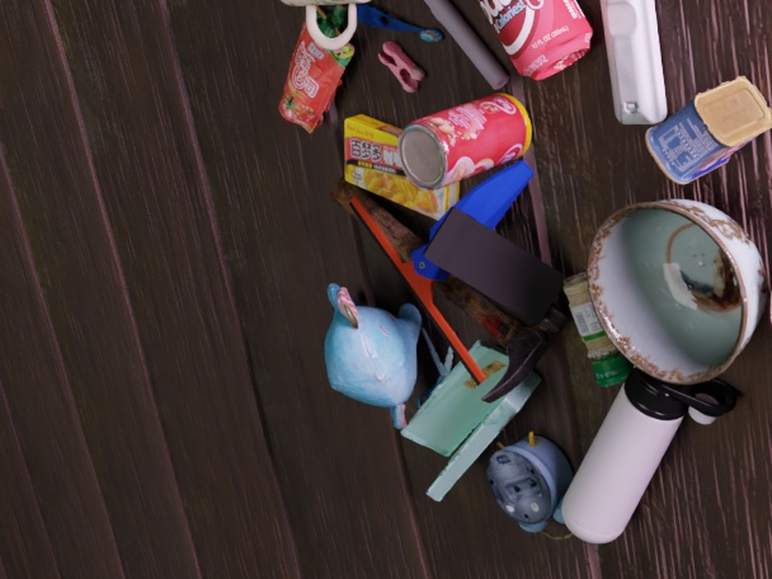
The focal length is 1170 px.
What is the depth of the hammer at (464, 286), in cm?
124.0
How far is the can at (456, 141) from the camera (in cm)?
110.0
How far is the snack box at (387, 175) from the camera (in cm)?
124.8
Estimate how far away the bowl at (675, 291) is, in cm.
99.5
